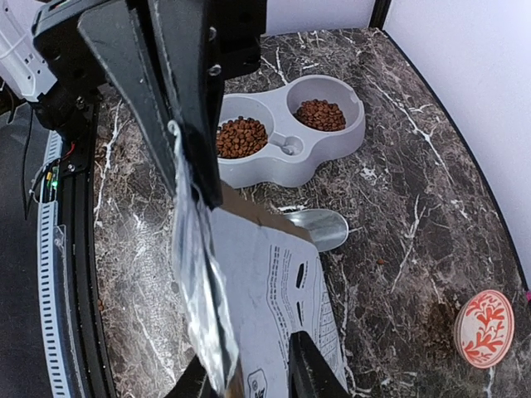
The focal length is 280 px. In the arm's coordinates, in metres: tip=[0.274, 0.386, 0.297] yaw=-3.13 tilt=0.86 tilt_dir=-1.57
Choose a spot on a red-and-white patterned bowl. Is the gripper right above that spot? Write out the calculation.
Red-and-white patterned bowl: at (484, 327)
Spot straight below the gripper: (256, 325)
Offset right in the image ≈ 0.352 m
Offset up in the image ≈ -0.046 m
Image right, in the arm's axes = (cos(yaw), sin(yaw)) = (cos(-3.13), sin(-3.13)) = (-1.000, -0.012)
Image up, in the arm's axes = (-sin(yaw), cos(yaw)) = (0.012, -1.000)
Move = offset right × image right + offset up × image up = 0.352 × (-1.000, -0.012) + (-0.046) × (0.012, -1.000) = (-0.353, 0.042) m
New position = tip + move = (0.274, 0.386) + (-0.353, 0.042) = (-0.079, 0.428) m
Distance to move = √((-0.353)² + 0.042²) = 0.355 m
Lined up (within 0.02 m)? 0.355 ≥ 0.02, so no
